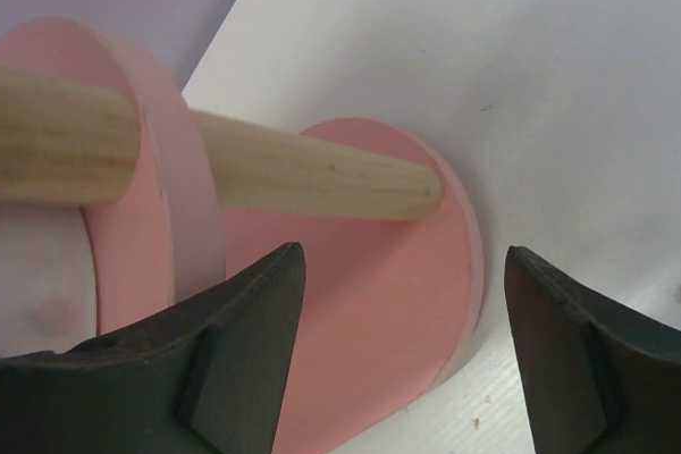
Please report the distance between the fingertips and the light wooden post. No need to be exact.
approx. 95 millimetres

